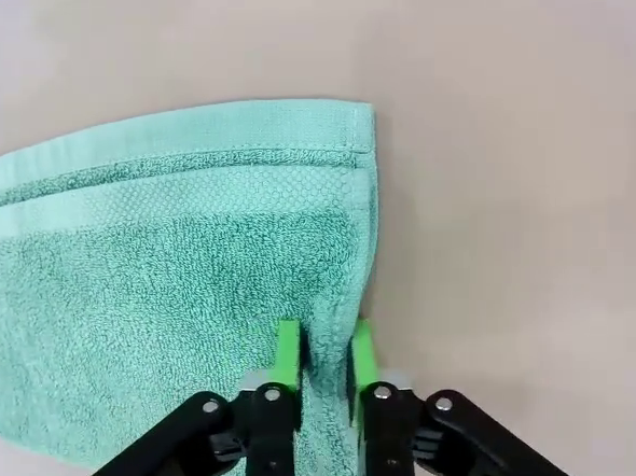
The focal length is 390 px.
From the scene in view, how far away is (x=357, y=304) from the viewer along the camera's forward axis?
0.139 metres

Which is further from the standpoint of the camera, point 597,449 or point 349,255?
point 597,449

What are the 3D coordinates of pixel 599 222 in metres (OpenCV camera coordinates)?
(0.120, -0.007, 0.136)

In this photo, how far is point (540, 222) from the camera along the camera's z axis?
139 mm

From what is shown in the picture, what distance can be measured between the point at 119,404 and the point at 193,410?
9.3 cm

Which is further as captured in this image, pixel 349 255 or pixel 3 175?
pixel 3 175

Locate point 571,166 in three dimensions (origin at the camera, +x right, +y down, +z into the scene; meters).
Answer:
(0.103, -0.029, 0.133)

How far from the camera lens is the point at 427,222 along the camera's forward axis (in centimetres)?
14.5

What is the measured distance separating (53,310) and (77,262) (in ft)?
0.105

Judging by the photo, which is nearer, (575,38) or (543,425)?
(575,38)

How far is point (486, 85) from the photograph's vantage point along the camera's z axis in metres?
0.131

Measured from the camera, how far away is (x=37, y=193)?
0.510ft

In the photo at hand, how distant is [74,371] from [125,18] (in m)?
0.167

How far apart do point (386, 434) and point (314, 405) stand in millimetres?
68

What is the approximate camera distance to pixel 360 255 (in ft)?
0.450

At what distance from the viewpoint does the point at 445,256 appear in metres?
0.146

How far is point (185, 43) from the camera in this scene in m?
0.140

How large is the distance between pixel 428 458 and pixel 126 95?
0.573 ft

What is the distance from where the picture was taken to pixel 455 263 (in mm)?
147

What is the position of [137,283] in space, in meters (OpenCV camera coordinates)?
(-0.073, 0.018, 0.146)

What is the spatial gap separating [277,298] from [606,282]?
0.473 ft
